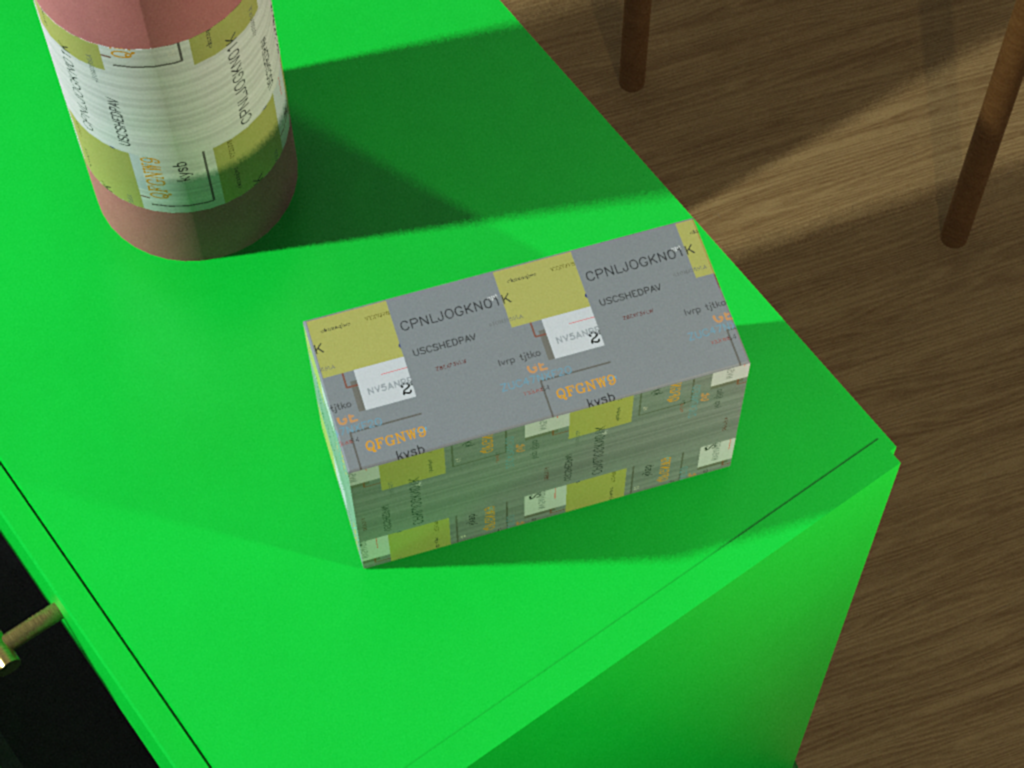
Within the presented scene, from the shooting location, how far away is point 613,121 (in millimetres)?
2415

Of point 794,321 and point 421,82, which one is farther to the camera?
point 794,321

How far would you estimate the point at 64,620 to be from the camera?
971 mm

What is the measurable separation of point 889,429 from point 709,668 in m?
1.296

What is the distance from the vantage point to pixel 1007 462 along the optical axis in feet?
7.332

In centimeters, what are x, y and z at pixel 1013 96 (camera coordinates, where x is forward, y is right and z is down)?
(209.8, 46.2, -26.5)

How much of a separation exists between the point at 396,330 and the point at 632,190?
0.177 meters

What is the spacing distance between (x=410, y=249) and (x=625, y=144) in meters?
0.107

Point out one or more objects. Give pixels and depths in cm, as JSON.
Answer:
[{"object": "box", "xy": [528, 391], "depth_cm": 83.7}]

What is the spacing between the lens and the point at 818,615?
104.2 centimetres

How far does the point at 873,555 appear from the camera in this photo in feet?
7.189

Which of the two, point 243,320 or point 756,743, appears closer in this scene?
point 243,320

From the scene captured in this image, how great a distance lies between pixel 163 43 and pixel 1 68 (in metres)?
0.210

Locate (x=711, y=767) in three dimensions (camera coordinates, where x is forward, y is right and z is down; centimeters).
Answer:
(115.3, 10.1, 19.4)

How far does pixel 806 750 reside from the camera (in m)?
2.104

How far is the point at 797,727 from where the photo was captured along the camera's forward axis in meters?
1.213

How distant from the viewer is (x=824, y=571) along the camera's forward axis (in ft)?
3.232

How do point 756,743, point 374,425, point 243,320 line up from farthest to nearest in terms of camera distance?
1. point 756,743
2. point 243,320
3. point 374,425
